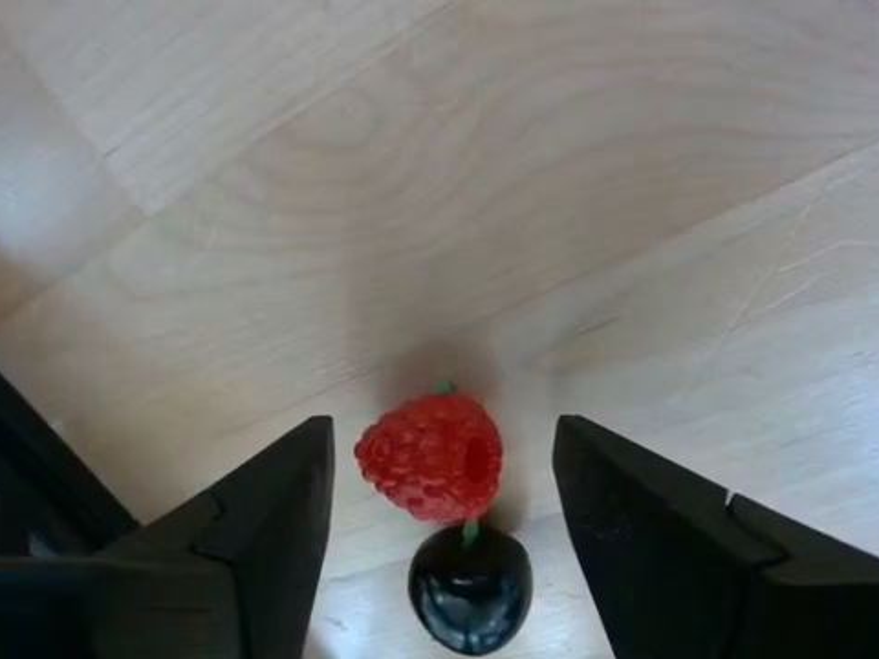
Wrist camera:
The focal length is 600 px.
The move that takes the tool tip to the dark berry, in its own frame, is 9 millimeters to the right, 31 millimeters down and 4 millimeters back.
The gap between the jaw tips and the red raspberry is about 7 millimeters.
